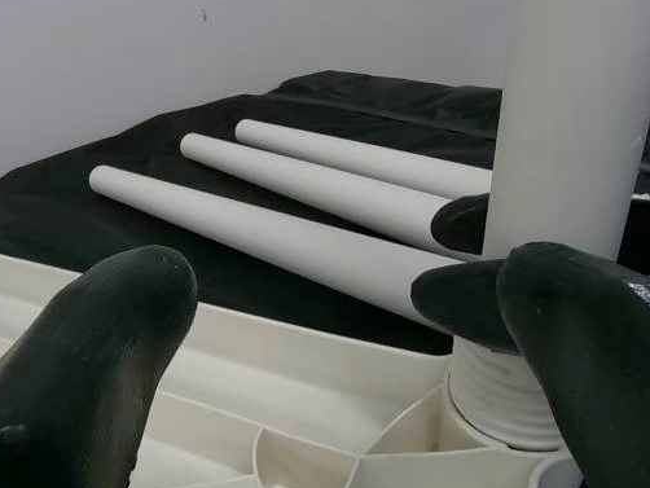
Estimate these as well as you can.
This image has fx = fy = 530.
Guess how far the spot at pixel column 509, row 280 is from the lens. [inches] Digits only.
4.0
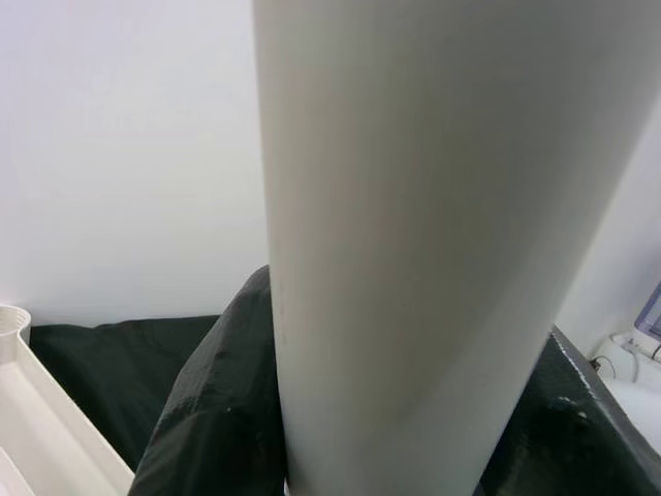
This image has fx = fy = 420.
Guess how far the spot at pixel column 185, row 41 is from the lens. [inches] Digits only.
17.0
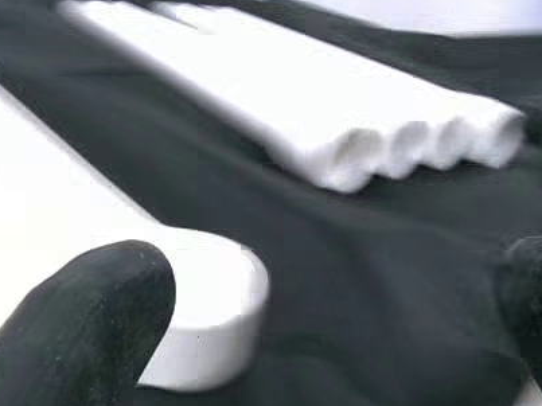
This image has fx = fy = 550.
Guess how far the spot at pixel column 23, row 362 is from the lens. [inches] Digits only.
2.4
